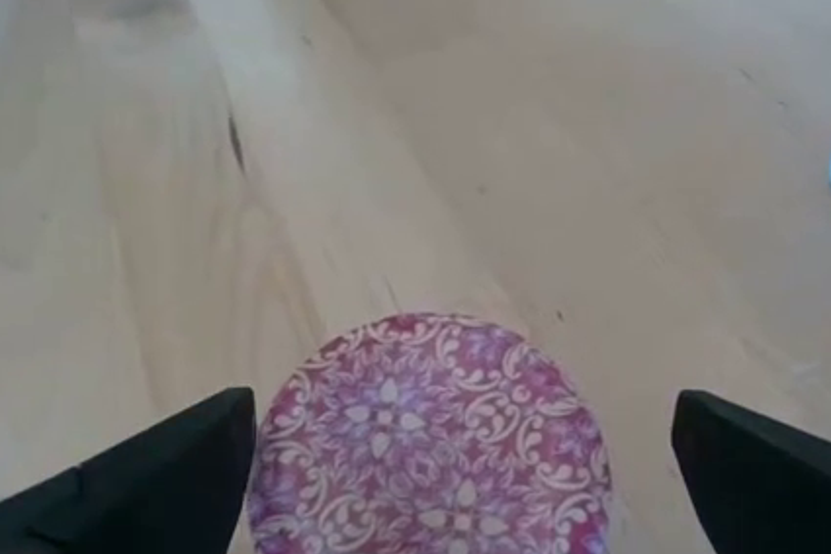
### Work out how much the end effector should move sideways and vertically to point at the pink tin at pixel [431, 480]. Answer in inches.
left 0.3 in / down 0.3 in

